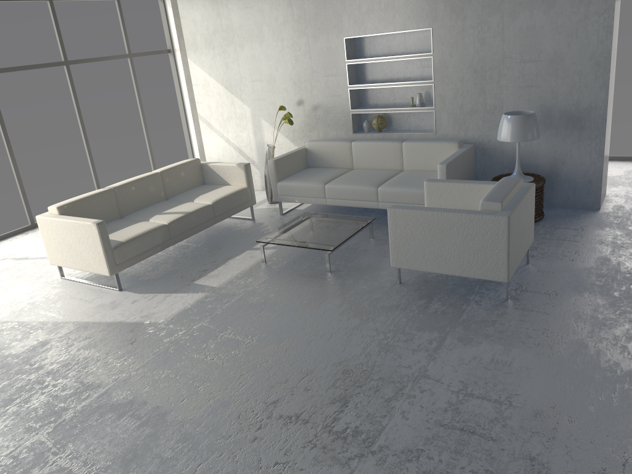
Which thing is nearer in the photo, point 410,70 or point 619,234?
point 619,234

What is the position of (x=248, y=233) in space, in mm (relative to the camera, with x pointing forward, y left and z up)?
(5319, 657, 33)

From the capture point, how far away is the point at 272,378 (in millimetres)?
3002

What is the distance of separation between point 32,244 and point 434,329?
4487 mm

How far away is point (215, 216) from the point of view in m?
5.21

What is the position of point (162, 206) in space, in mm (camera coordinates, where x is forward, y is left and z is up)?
(5163, 1453, 288)

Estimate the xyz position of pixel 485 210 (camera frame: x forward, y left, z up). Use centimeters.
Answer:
(341, -106, 17)

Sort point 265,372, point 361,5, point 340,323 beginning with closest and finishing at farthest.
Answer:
point 265,372, point 340,323, point 361,5

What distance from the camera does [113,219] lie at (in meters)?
4.92

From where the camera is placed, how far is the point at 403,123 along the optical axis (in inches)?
228

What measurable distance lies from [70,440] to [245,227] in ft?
10.0

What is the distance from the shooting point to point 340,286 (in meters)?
4.00

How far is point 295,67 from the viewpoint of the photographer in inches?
236

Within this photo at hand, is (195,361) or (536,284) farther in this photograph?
(536,284)

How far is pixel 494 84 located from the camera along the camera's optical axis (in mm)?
4965

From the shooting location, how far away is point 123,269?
4.35 metres

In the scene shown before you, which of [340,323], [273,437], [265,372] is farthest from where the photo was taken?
[340,323]

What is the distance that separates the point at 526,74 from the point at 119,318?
3.92 metres

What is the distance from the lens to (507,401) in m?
2.61

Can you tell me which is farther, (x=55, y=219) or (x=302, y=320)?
(x=55, y=219)

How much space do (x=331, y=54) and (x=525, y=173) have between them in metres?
2.31

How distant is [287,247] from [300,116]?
77.5 inches

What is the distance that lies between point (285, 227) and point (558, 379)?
2.65m
